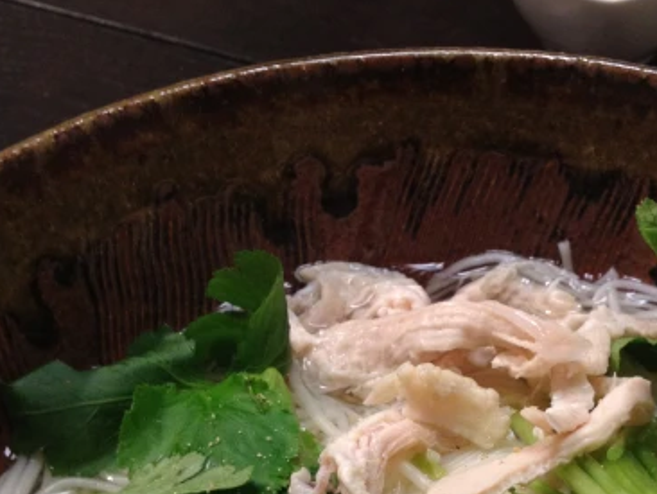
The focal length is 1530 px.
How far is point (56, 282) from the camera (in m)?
0.355
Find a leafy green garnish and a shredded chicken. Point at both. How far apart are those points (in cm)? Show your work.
Leafy green garnish: pixel (155, 363), depth: about 34.2 cm
Shredded chicken: pixel (455, 401), depth: about 33.5 cm
Offset across the image: about 6.8 cm
Depth offset = 34.2 - 33.5 = 0.7 cm
Distance = sqrt(offset across the image^2 + depth offset^2) = sqrt(6.8^2 + 0.7^2) = 6.8 cm
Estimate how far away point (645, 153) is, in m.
0.381
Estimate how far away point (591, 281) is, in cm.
39.9
